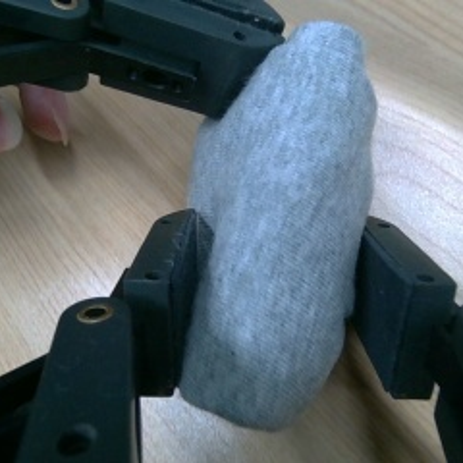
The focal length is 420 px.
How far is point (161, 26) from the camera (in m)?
0.089
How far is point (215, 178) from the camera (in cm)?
8.9
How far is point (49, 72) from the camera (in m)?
0.090
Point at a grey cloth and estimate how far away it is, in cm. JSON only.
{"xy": [280, 188], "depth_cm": 7.2}
